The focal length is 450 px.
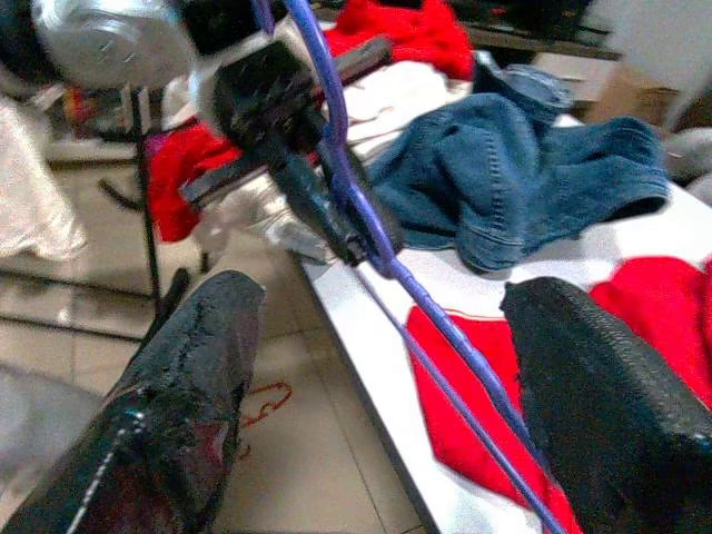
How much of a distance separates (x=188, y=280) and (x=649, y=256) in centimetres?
109.4

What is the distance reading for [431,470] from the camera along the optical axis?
0.922 ft

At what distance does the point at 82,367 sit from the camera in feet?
3.293

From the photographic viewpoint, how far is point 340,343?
344mm

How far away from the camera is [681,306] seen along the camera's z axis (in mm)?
458

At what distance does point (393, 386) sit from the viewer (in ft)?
1.054

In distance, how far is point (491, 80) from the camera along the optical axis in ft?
1.625

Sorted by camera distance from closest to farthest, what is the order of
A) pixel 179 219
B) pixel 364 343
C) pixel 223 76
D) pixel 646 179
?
pixel 223 76, pixel 364 343, pixel 646 179, pixel 179 219

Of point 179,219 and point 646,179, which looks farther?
point 179,219

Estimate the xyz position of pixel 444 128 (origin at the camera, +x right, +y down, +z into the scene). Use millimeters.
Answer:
(90, -133, 449)

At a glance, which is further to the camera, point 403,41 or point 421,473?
point 403,41

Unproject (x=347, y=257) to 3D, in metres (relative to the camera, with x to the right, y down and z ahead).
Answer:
(-0.003, -0.002, 0.179)

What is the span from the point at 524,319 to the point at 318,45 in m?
0.090

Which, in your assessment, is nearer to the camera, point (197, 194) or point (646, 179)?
point (197, 194)

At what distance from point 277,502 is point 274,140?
0.844 meters

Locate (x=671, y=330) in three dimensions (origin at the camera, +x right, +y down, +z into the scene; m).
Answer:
(0.296, 0.064, 0.418)

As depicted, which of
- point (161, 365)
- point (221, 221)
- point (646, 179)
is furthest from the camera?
point (221, 221)

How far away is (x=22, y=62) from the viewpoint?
246 millimetres

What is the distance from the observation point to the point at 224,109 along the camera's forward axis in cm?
21.1

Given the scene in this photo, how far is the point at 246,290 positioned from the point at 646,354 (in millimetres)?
69

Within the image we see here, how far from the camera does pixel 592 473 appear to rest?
6.8cm

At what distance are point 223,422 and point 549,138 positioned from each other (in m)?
0.473

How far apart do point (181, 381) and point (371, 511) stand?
3.125ft
